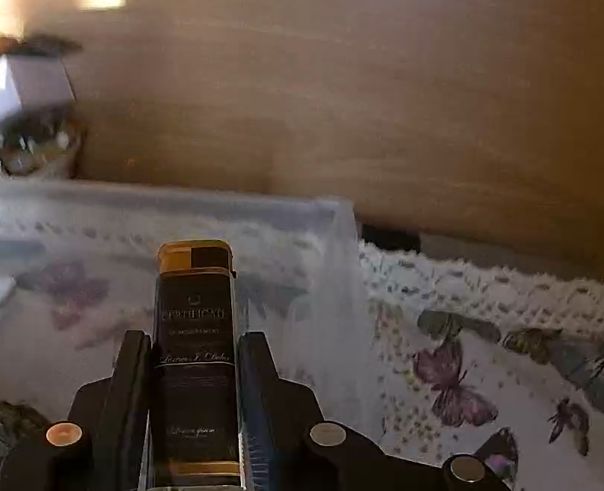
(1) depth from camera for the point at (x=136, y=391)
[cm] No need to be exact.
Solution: About 9 cm.
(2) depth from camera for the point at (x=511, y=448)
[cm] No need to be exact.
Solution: About 20 cm.
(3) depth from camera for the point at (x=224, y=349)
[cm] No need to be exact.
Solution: About 11 cm.
